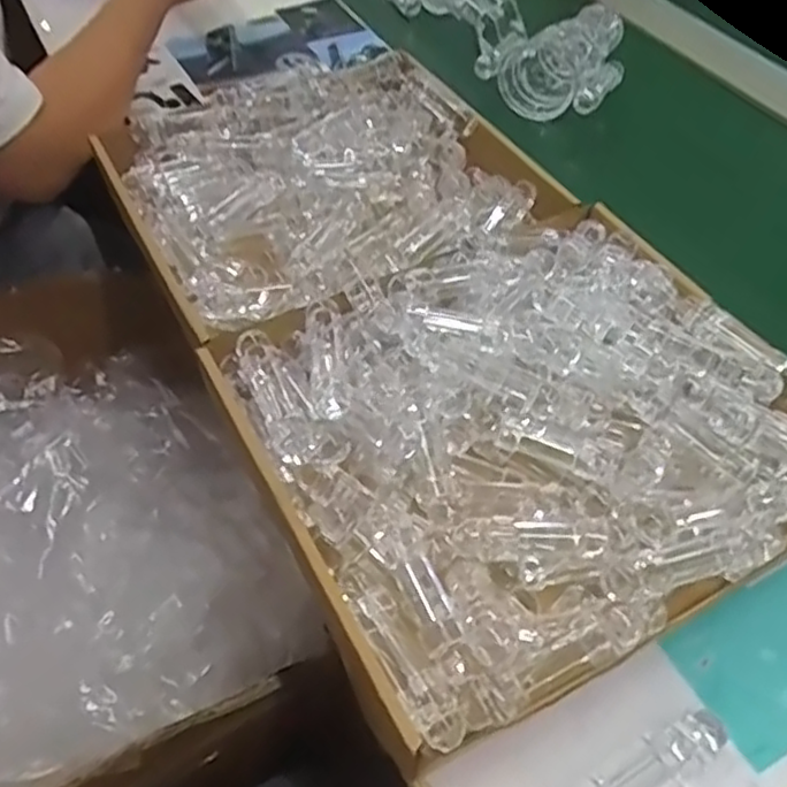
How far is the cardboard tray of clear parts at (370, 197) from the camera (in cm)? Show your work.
Edges: (188, 337), (574, 196)
Real span ~ 32.7 cm
Apparent span = sqrt((574 - 188)**2 + (337 - 196)**2) = 411 px
Focal length ~ 750 px
Distance = focal length * real span / apparent span = 750 * 32.7 / 411 = 59.7 cm
